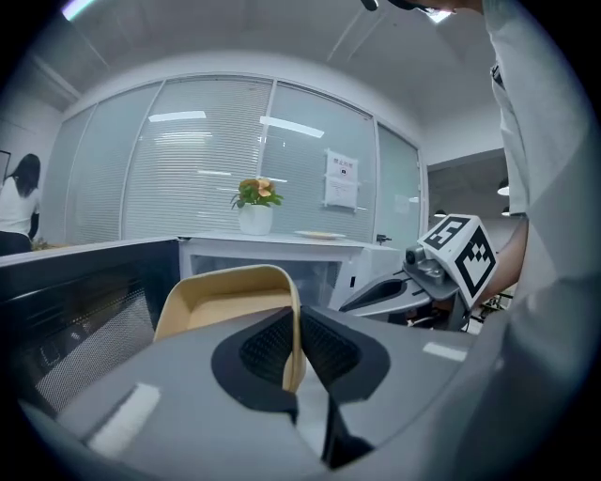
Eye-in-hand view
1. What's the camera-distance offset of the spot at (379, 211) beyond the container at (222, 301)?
around 114 cm
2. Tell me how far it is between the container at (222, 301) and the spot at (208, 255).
around 9 cm
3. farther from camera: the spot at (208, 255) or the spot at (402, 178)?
the spot at (402, 178)
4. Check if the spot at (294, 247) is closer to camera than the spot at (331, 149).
yes
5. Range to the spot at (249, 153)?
around 91 cm
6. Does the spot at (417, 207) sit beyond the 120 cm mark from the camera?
yes
